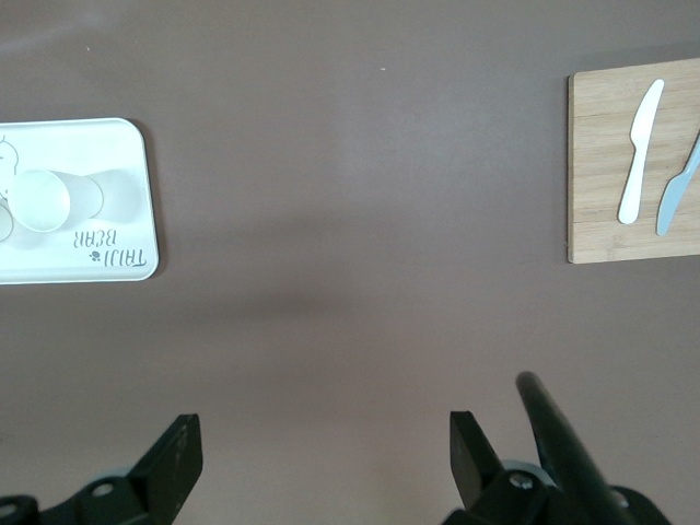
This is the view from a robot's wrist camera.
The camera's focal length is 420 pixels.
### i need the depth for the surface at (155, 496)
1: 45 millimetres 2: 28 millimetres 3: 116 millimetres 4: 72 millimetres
3

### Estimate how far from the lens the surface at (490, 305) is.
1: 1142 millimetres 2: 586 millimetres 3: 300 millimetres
2

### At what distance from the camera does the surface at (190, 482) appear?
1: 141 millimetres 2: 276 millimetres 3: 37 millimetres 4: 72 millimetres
1

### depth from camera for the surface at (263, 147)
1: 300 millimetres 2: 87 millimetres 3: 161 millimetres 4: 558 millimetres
4

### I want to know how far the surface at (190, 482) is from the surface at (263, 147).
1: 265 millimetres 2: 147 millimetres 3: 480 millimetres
3

